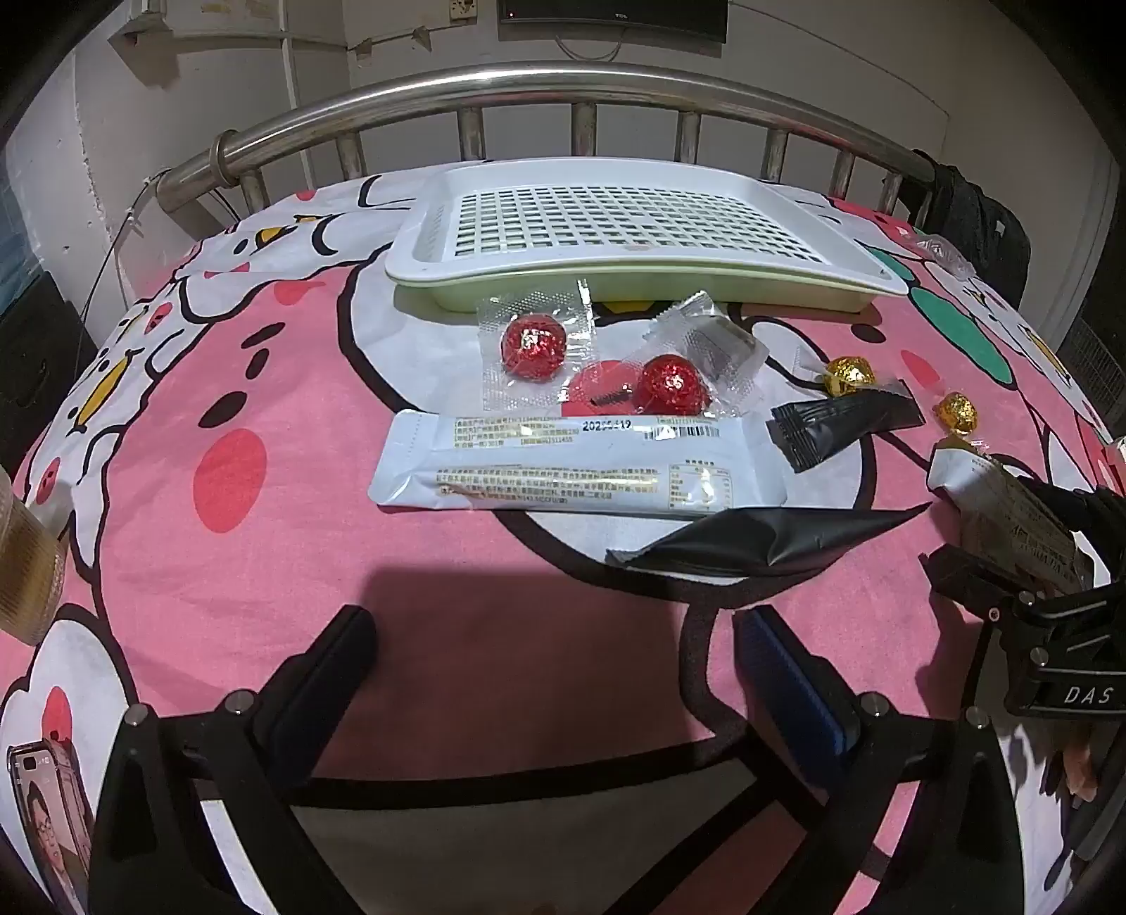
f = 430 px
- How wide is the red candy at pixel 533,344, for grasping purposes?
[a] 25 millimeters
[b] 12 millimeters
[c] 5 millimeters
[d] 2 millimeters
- [a]
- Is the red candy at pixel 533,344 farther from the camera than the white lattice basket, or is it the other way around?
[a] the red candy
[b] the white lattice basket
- [b]
